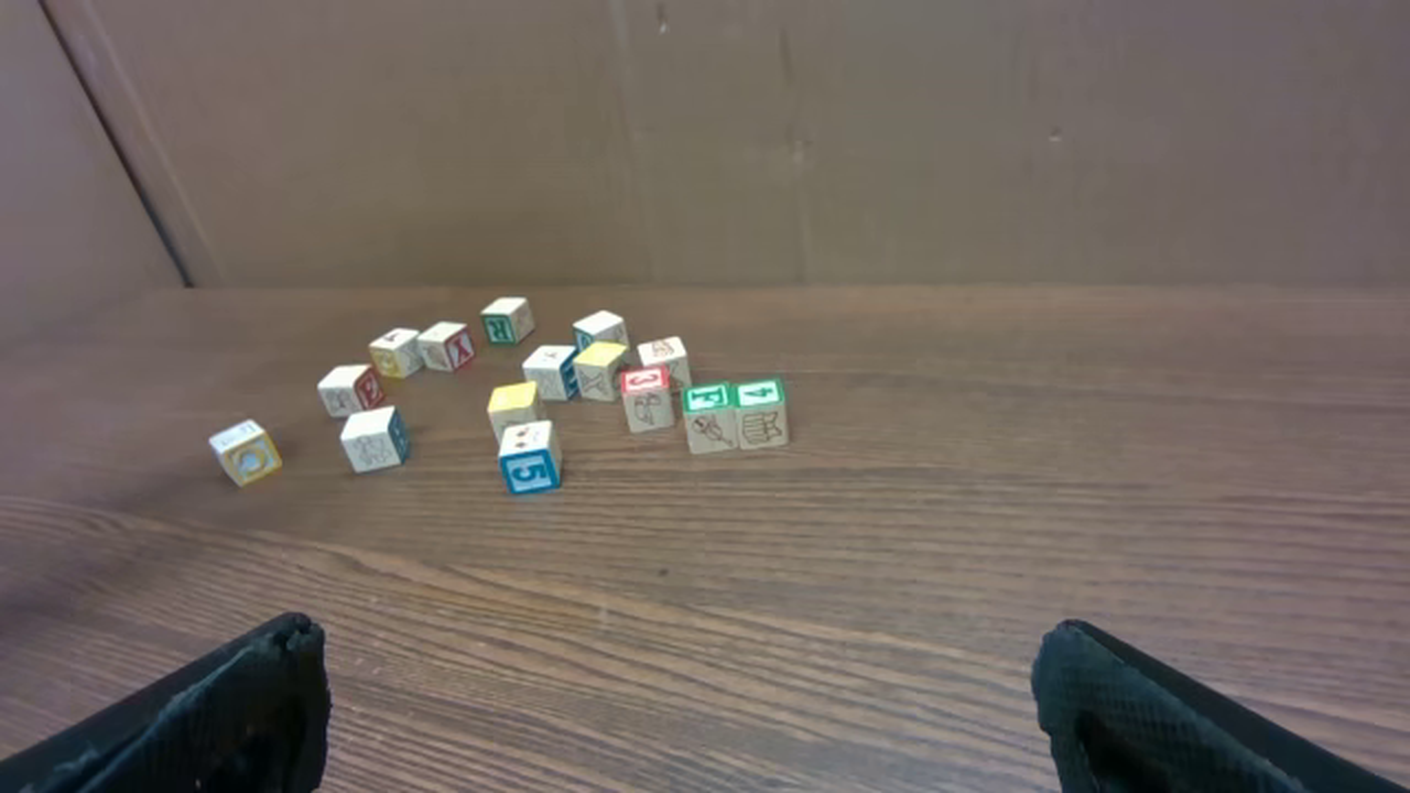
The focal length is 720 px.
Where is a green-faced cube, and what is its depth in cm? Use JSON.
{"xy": [708, 399], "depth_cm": 43.1}
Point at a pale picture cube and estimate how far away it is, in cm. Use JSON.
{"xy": [375, 430], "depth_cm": 46.0}
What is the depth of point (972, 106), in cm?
52.7
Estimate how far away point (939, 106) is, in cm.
53.4
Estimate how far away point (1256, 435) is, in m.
0.38
